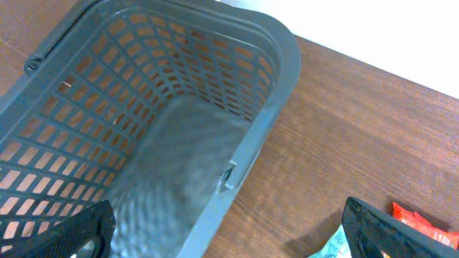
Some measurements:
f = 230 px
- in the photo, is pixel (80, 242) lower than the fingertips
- Yes.
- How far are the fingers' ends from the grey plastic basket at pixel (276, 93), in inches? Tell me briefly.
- 5.6 in away.
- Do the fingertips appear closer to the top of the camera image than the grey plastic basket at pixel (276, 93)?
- No.
